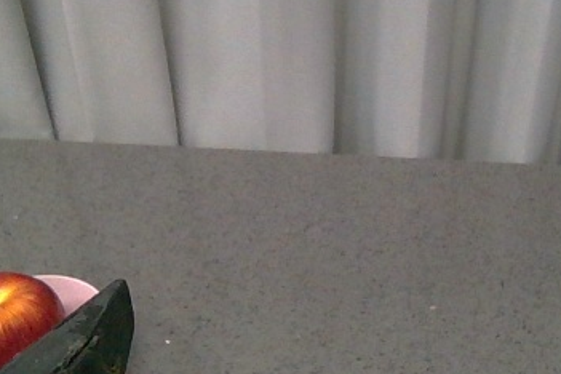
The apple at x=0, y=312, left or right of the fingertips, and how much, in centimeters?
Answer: 21.0 cm left
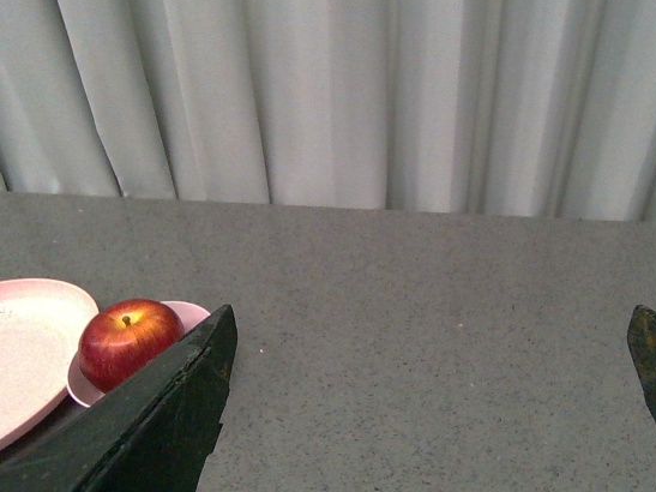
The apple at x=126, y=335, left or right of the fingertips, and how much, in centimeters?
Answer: 21.6 cm left
